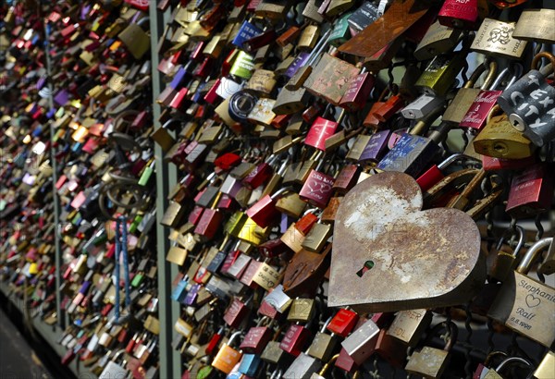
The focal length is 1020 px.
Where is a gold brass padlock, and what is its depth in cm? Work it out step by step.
Pixel: (502, 139)
Edges: (482, 129), (533, 152)
Span in the image = sqrt((533 - 482)^2 + (152 - 129)^2) = 56 px
Real span ≈ 4.5 cm
Depth = focal length * real span / span in the image = 1020 * 4.5 / 56 = 82.0 cm
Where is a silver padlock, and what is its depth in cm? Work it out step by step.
Pixel: (362, 342)
Edges: (351, 358), (374, 323)
Span in the image = sqrt((374 - 351)^2 + (358 - 323)^2) = 42 px
Real span ≈ 4.0 cm
Depth = focal length * real span / span in the image = 1020 * 4.0 / 42 = 97.1 cm
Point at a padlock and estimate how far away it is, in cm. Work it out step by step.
Pixel: (469, 93)
Edges: (447, 121), (493, 61)
Span in the image = sqrt((493 - 447)^2 + (121 - 61)^2) = 76 px
Real span ≈ 6.8 cm
Depth = focal length * real span / span in the image = 1020 * 6.8 / 76 = 91.3 cm
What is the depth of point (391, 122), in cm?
101.6
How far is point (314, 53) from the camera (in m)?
1.112
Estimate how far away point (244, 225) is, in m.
1.238
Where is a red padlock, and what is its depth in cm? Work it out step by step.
Pixel: (531, 191)
Edges: (514, 214), (547, 165)
Span in the image = sqrt((547 - 514)^2 + (214 - 165)^2) = 59 px
Real span ≈ 4.8 cm
Depth = focal length * real span / span in the image = 1020 * 4.8 / 59 = 83.0 cm
